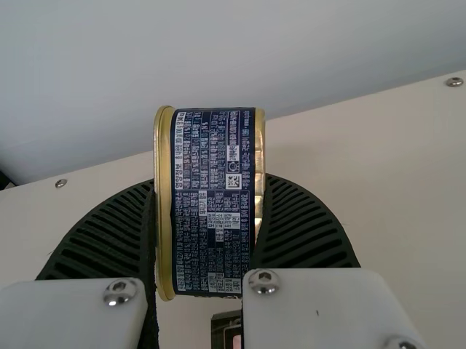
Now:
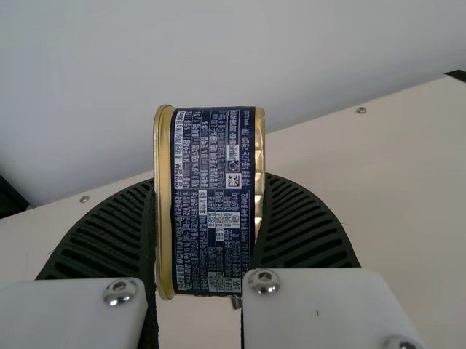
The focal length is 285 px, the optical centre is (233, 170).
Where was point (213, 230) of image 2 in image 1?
moved
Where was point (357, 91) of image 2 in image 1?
[447, 59]
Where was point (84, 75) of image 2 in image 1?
[54, 19]
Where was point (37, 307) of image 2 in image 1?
on the gripper
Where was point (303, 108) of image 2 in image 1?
[360, 81]
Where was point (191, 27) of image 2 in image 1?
out of view
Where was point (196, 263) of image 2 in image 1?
moved
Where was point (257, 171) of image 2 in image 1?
moved
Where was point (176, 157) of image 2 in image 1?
moved
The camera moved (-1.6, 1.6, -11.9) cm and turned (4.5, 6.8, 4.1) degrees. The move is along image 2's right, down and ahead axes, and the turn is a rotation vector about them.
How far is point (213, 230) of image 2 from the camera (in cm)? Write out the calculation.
Same point in image 1: it moved, so can't triangulate
Depth ≈ 11.4 cm
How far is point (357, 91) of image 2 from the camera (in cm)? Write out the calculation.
Same point in image 1: (447, 59)
Lens distortion: small
With the camera's turn undone = (447, 59) rotated by (-4.5, -6.8, -4.1) degrees = (387, 79)
Shift in x = 387 - 357 = 30 px
Pixels from centre = 387 - 233 = 154 px
Depth = (focal length * move right - pixels from centre * move ahead) / shift = (285 * (-1.6) - 154 * (-11.9)) / 30 = (-456 - (-1832.6)) / 30 = 1376.6 / 30 = 45.9 cm
